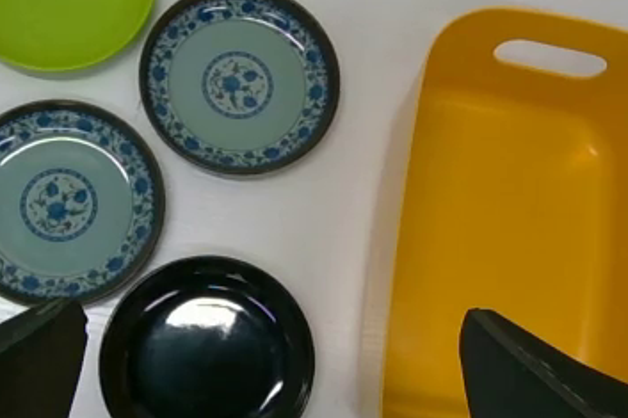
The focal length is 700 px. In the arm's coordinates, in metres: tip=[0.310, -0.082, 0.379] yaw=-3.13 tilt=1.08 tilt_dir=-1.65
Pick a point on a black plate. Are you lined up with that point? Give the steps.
Black plate: pixel (209, 344)
Spot straight below the gripper: (209, 355)
Offset right in the image ≈ -0.001 m
Offset up in the image ≈ 0.008 m
Image right, in the arm's axes = (cos(yaw), sin(yaw)) = (cos(-3.13), sin(-3.13)) = (-1.000, -0.012)
Image up, in the arm's axes = (-sin(yaw), cos(yaw)) = (0.012, -1.000)
Move = offset right * image right + offset up * image up = -0.001 * (-1.000, -0.012) + 0.008 * (0.012, -1.000) = (0.001, -0.008) m
Target = tip + move = (0.310, -0.082) + (0.001, -0.008) = (0.311, -0.090) m
Distance to move = sqrt(0.001^2 + (-0.008)^2) = 0.008 m
Lined up (within 0.02 m)? 0.008 < 0.02, so yes
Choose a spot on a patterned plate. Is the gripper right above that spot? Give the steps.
Patterned plate: pixel (54, 201)
Spot straight below the gripper: (209, 355)
Offset right in the image ≈ -0.115 m
Offset up in the image ≈ 0.107 m
Image right, in the arm's axes = (cos(yaw), sin(yaw)) = (cos(-3.13), sin(-3.13)) = (-1.000, -0.012)
Image up, in the arm's axes = (-sin(yaw), cos(yaw)) = (0.012, -1.000)
Move = offset right * image right + offset up * image up = -0.115 * (-1.000, -0.012) + 0.107 * (0.012, -1.000) = (0.116, -0.106) m
Target = tip + move = (0.310, -0.082) + (0.116, -0.106) = (0.426, -0.188) m
Distance to move = sqrt(0.116^2 + (-0.106)^2) = 0.157 m
Lined up (within 0.02 m)? 0.157 >= 0.02, so no
